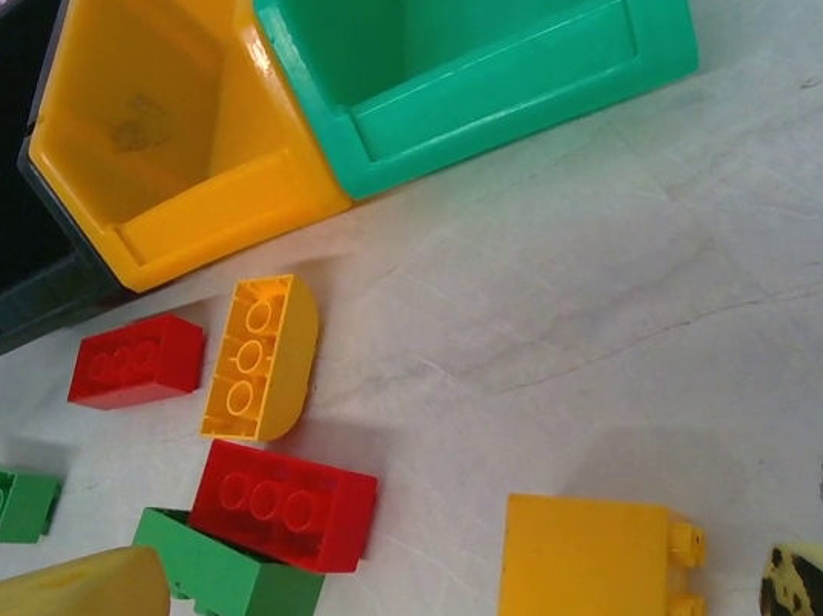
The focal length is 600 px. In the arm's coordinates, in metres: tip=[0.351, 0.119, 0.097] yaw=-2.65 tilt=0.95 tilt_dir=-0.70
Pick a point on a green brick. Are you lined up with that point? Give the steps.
Green brick: at (239, 586)
Spot straight below the gripper: (569, 584)
Offset right in the picture ≈ -0.105 m
Offset up in the picture ≈ 0.002 m
Picture right, in the arm's axes = (cos(yaw), sin(yaw)) = (cos(-2.65), sin(-2.65)) = (-0.882, -0.472)
Picture up, in the arm's axes = (-sin(yaw), cos(yaw)) = (0.472, -0.882)
Move = offset right · picture right + offset up · picture up = -0.105 · (-0.882, -0.472) + 0.002 · (0.472, -0.882) = (0.094, 0.048) m
New position = tip + move = (0.351, 0.119) + (0.094, 0.048) = (0.445, 0.167) m
Length of the move = √(0.094² + 0.048²) = 0.106 m
Lined up (within 0.02 m)? 0.106 ≥ 0.02, so no
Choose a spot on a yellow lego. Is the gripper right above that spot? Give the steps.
Yellow lego: at (593, 573)
Spot straight below the gripper: (569, 584)
Offset right in the picture ≈ 0.006 m
Offset up in the picture ≈ 0.003 m
Picture right, in the arm's axes = (cos(yaw), sin(yaw)) = (cos(-2.65), sin(-2.65)) = (-0.882, -0.472)
Picture up, in the arm's axes = (-sin(yaw), cos(yaw)) = (0.472, -0.882)
Move = offset right · picture right + offset up · picture up = 0.006 · (-0.882, -0.472) + 0.003 · (0.472, -0.882) = (-0.004, -0.005) m
New position = tip + move = (0.351, 0.119) + (-0.004, -0.005) = (0.347, 0.114) m
Length of the move = √((-0.004)² + (-0.005)²) = 0.006 m
Lined up (within 0.02 m)? 0.006 < 0.02, so yes
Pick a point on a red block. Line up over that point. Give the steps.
Red block: at (298, 512)
Spot straight below the gripper: (569, 584)
Offset right in the picture ≈ -0.092 m
Offset up in the picture ≈ 0.025 m
Picture right, in the arm's axes = (cos(yaw), sin(yaw)) = (cos(-2.65), sin(-2.65)) = (-0.882, -0.472)
Picture up, in the arm's axes = (-sin(yaw), cos(yaw)) = (0.472, -0.882)
Move = offset right · picture right + offset up · picture up = -0.092 · (-0.882, -0.472) + 0.025 · (0.472, -0.882) = (0.093, 0.021) m
New position = tip + move = (0.351, 0.119) + (0.093, 0.021) = (0.444, 0.140) m
Length of the move = √(0.093² + 0.021²) = 0.095 m
Lined up before the move (within 0.02 m)? 0.095 ≥ 0.02, so no
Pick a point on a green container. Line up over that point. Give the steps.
Green container: at (440, 95)
Spot straight below the gripper: (569, 584)
Offset right in the picture ≈ -0.025 m
Offset up in the picture ≈ 0.146 m
Picture right, in the arm's axes = (cos(yaw), sin(yaw)) = (cos(-2.65), sin(-2.65)) = (-0.882, -0.472)
Picture up, in the arm's axes = (-sin(yaw), cos(yaw)) = (0.472, -0.882)
Move = offset right · picture right + offset up · picture up = -0.025 · (-0.882, -0.472) + 0.146 · (0.472, -0.882) = (0.091, -0.117) m
New position = tip + move = (0.351, 0.119) + (0.091, -0.117) = (0.442, 0.002) m
Length of the move = √(0.091² + (-0.117)²) = 0.148 m
Lined up before the move (within 0.02 m)? 0.148 ≥ 0.02, so no
